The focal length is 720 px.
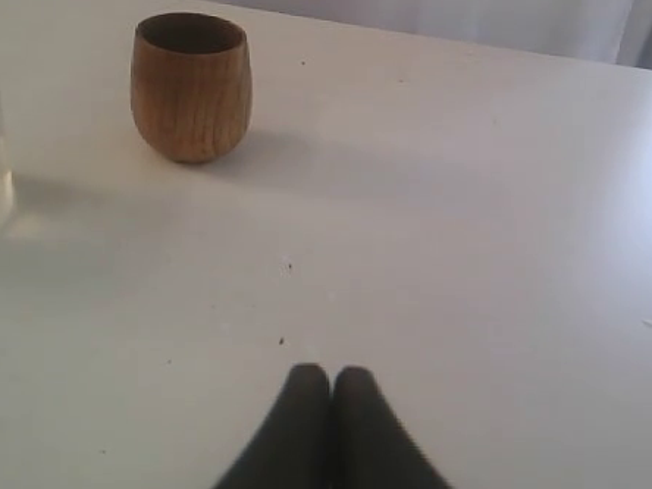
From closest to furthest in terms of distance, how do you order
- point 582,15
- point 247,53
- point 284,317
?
1. point 284,317
2. point 247,53
3. point 582,15

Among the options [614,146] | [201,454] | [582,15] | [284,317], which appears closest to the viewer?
[201,454]

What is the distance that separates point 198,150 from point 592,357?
0.850 feet

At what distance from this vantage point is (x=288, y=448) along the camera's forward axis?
8.9 centimetres

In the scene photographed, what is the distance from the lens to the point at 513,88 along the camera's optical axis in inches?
25.18

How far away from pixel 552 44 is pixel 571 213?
13.14 inches

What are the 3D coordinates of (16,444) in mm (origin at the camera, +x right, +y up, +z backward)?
(-123, -80, -290)

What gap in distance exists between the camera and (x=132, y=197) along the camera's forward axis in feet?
1.44

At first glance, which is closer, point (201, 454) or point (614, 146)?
point (201, 454)

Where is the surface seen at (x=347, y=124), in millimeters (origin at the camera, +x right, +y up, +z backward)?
(16, 92, -550)

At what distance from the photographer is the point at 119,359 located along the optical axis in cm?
33.2

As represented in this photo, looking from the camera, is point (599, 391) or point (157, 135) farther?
point (157, 135)

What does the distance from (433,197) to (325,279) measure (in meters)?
0.12

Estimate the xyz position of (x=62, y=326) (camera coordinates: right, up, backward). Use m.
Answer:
(-0.126, -0.039, -0.346)

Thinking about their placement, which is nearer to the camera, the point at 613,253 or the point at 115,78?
the point at 613,253

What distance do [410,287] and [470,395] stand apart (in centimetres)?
7.9

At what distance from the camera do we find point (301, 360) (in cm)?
34.4

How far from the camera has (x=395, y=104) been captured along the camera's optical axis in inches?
23.19

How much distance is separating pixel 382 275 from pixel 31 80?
1.079ft

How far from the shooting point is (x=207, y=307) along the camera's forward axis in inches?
14.45

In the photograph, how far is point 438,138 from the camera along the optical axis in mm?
546

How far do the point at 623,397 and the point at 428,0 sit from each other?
50.2cm

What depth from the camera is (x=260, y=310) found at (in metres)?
0.37
